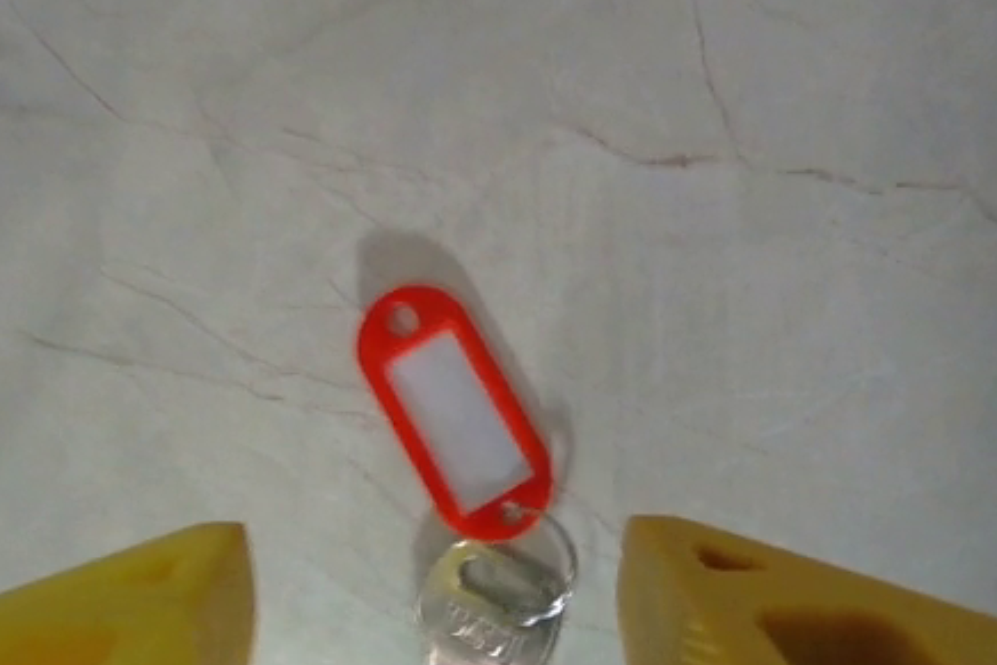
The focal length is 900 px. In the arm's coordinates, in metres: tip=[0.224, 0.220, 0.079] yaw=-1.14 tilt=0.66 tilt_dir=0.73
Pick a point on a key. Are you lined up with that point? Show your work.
Key: pixel (472, 652)
Where the gripper would land if lowered vertically: (517, 492)
Gap right in the picture ≈ -0.009 m
Gap up in the picture ≈ -0.029 m
Picture right, in the arm's axes = (cos(yaw), sin(yaw)) = (cos(-1.14), sin(-1.14)) = (0.418, -0.909)
Picture up, in the arm's axes = (-sin(yaw), cos(yaw)) = (0.909, 0.418)
Move = gap right × picture right + gap up × picture up = -0.009 × (0.418, -0.909) + (-0.029) × (0.909, 0.418) = (-0.030, -0.004) m
Goal = tip + move = (0.224, 0.220) + (-0.030, -0.004) = (0.194, 0.216) m
Distance to move = √((-0.030)² + (-0.004)²) = 0.030 m
Lined up (within 0.02 m)? 0.030 ≥ 0.02, so no
